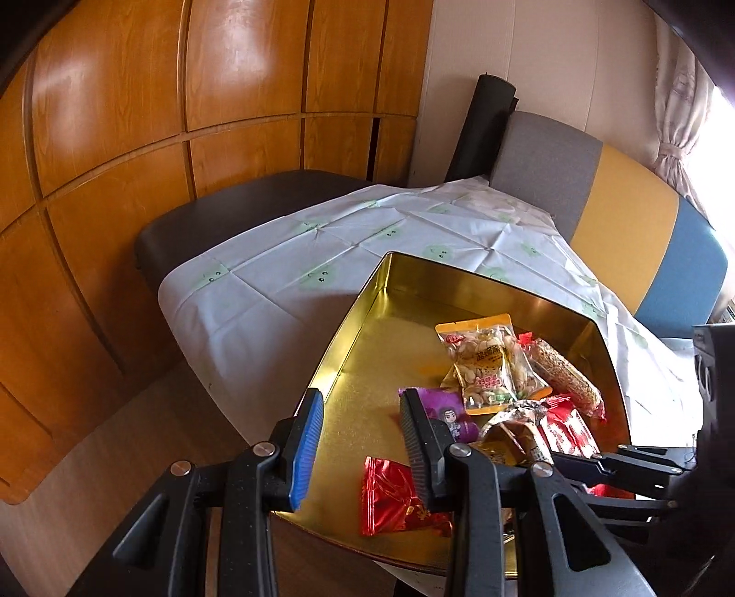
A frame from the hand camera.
Give the depth of point x=345, y=473 relative to the camera. Tell me briefly.
=> 180mm.
So how far away from us is point x=494, y=300 in this picture? Tell me briefly.
=> About 295mm from the camera.
Which has the larger depth value, point x=500, y=183 or point x=219, y=348? Answer in a sentence.
=> That would be point x=500, y=183.
